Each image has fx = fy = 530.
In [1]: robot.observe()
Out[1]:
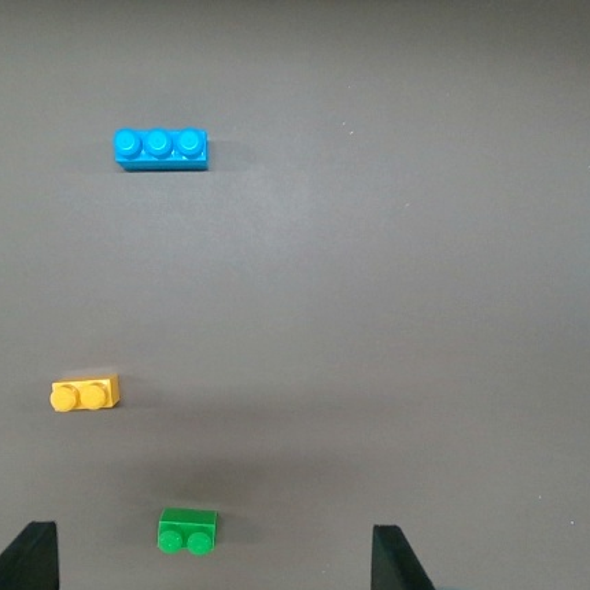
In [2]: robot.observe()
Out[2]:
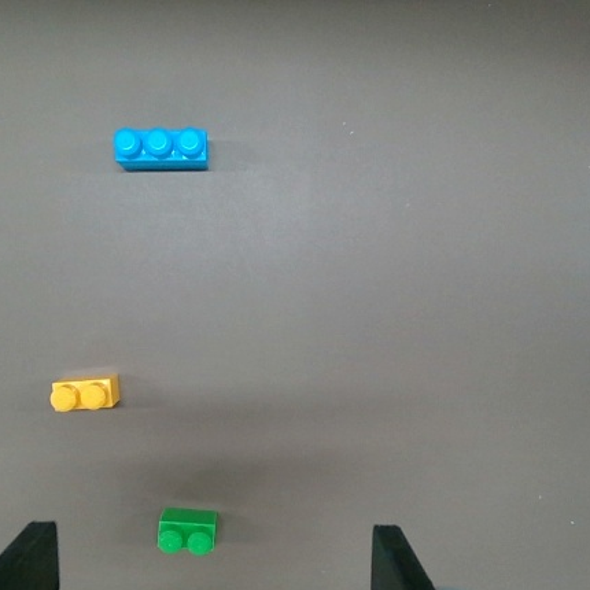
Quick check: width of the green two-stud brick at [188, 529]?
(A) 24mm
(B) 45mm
B

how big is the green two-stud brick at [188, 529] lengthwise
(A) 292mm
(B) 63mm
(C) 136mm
B

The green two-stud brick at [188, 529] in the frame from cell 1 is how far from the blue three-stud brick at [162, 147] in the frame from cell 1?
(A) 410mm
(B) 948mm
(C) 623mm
A

